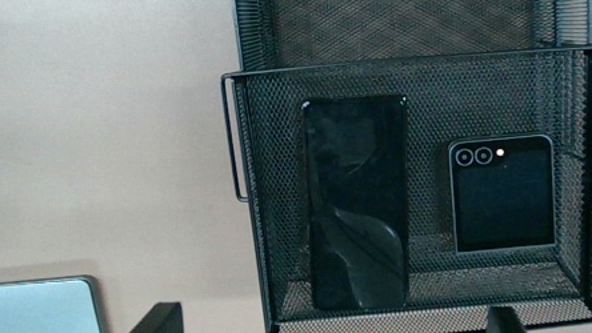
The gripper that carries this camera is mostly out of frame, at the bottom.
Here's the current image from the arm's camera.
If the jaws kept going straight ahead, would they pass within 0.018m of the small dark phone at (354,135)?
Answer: no
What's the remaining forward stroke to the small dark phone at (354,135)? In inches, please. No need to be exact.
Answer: Around 8in to go.
